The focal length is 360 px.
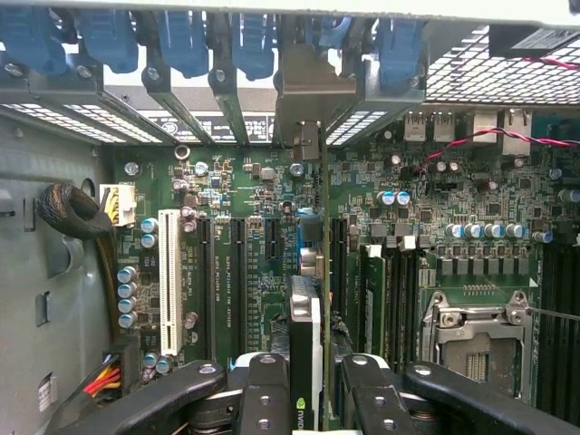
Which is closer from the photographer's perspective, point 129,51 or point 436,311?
point 129,51

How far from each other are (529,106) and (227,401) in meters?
0.21

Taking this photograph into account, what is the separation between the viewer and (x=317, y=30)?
0.10 m

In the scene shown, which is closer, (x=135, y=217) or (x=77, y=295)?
(x=77, y=295)

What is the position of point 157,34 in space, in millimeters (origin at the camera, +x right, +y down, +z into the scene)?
(-38, -54, 102)

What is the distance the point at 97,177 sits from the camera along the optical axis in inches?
8.11

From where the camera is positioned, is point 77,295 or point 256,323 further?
point 256,323

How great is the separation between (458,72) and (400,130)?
7.2 centimetres

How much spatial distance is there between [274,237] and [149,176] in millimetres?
84

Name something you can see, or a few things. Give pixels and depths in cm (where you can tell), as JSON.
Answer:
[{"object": "motherboard", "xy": [245, 189], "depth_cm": 21.9}, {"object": "CPU socket", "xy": [476, 340], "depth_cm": 23.2}, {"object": "gpu", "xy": [305, 319]}]

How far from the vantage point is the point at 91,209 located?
177 mm

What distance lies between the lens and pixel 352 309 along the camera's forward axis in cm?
22.6

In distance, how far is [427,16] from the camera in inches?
2.87

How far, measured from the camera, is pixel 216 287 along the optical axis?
0.723ft

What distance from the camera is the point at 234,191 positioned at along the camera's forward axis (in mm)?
219

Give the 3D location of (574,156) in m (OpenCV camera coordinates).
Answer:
(0.187, -0.043, 0.231)

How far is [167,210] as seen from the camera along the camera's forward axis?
206 mm

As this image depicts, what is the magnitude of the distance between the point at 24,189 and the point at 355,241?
17.2 centimetres
